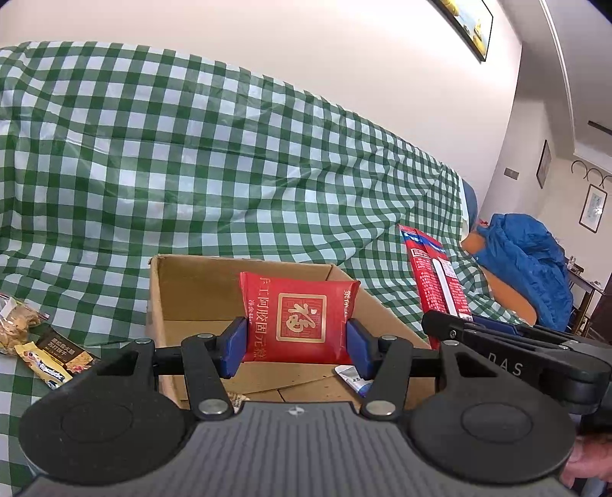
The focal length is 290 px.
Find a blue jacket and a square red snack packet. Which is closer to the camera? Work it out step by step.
Blue jacket: pixel (521, 252), depth ≈ 90.8 cm
Square red snack packet: pixel (296, 320), depth ≈ 15.7 cm
Depths: 15.7 < 90.8
Closer to the camera: square red snack packet
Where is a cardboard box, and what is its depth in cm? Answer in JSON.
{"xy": [194, 296], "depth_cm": 36.0}
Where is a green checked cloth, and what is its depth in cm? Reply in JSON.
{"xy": [132, 154], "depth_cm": 45.2}
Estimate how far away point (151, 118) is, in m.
0.456
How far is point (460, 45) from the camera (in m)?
0.978
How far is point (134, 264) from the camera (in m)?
0.468
